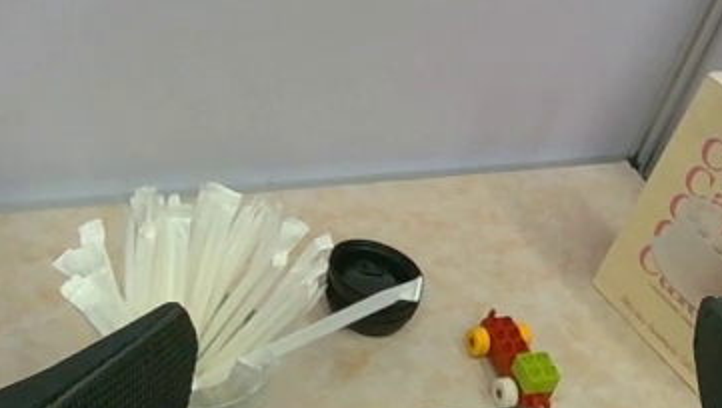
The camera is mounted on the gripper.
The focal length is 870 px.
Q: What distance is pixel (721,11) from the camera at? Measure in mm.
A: 1093 millimetres
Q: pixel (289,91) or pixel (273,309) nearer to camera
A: Pixel (273,309)
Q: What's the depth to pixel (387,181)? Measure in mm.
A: 1044 millimetres
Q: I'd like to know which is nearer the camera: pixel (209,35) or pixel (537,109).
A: Pixel (209,35)
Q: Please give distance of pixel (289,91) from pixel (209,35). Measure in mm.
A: 114 millimetres
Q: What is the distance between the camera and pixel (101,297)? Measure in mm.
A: 509 millimetres
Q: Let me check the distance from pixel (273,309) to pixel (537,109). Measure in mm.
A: 641 millimetres
